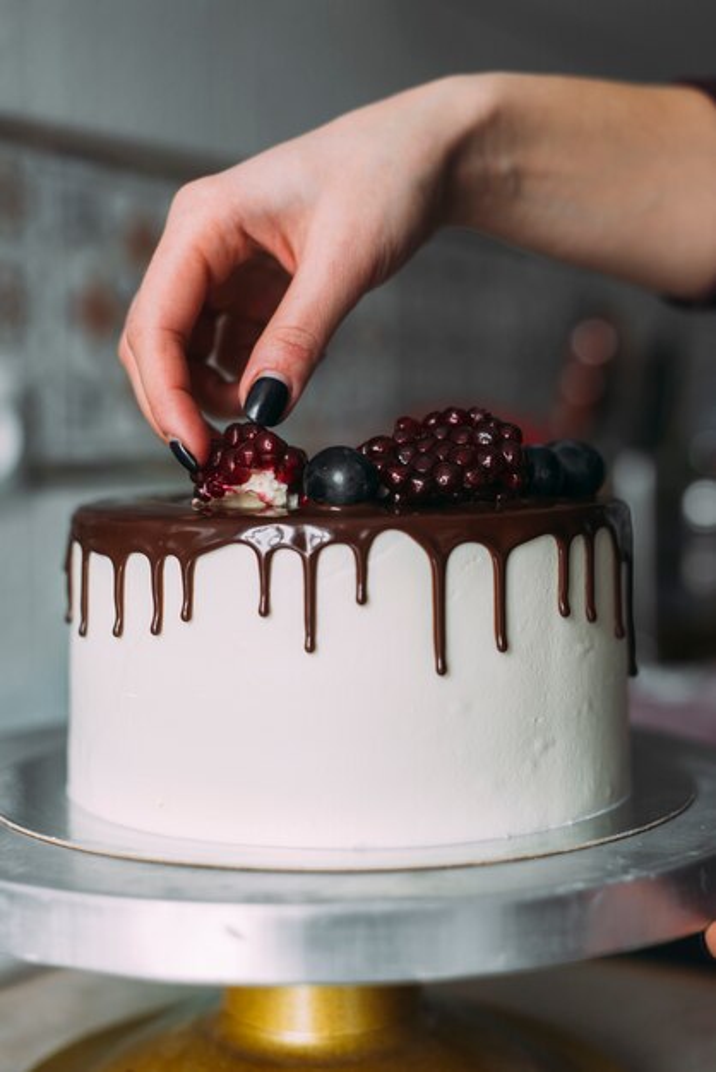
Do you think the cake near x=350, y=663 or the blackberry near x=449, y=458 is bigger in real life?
The cake
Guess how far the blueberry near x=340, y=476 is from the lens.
58.6cm
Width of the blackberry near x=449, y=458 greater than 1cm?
Yes
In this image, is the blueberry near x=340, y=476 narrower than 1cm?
No
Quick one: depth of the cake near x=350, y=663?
56.6cm
